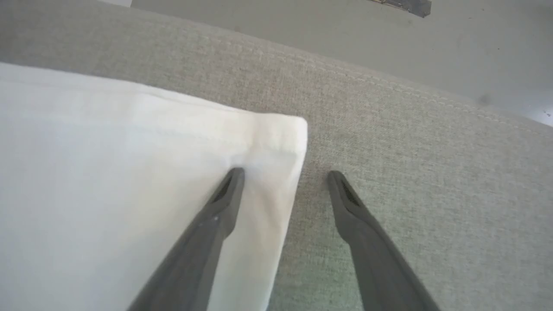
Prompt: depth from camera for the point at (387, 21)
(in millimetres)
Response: 486 mm

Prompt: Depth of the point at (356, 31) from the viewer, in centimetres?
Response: 47.9 cm

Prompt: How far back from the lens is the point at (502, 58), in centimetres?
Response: 52.4 cm

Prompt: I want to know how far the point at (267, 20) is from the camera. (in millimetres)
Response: 458 mm

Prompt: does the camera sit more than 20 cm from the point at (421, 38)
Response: yes

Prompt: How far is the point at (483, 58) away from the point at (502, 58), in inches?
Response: 2.6 in

